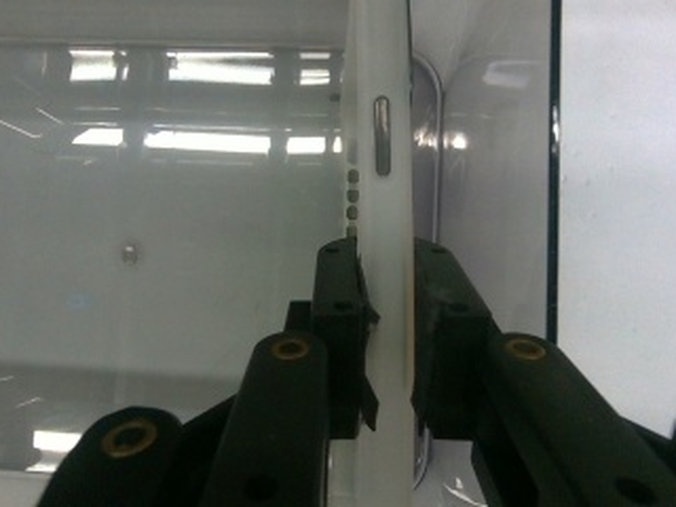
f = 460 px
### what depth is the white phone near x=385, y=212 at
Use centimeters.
Roughly 8.2 centimeters

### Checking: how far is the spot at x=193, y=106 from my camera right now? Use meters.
Roughly 0.174 meters

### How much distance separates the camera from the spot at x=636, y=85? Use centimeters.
Roughly 16.9 centimeters

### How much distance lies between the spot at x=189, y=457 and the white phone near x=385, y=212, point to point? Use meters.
Roughly 0.049 meters

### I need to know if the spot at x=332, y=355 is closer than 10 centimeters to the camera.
Yes

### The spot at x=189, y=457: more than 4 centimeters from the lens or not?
Yes

